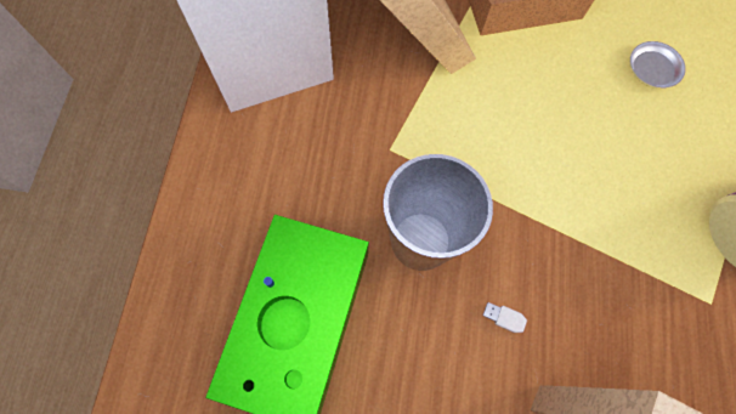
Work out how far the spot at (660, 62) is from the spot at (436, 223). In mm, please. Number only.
295
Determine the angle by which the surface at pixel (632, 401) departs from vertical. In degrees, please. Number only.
0
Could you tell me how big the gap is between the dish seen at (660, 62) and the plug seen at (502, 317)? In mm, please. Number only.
268
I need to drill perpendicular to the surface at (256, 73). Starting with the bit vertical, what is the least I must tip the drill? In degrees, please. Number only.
90
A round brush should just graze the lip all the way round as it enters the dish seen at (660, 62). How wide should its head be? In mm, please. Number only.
53
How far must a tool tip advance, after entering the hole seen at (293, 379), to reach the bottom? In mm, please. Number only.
12
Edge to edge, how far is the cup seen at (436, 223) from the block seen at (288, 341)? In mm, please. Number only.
17
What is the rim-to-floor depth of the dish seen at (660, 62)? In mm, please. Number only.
7
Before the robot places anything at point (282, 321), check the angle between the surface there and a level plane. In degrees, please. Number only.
0
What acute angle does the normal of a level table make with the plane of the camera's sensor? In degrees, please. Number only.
72
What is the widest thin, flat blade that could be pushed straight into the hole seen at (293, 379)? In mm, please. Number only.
14
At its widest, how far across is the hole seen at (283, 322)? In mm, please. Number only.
40
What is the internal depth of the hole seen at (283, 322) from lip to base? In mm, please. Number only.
19
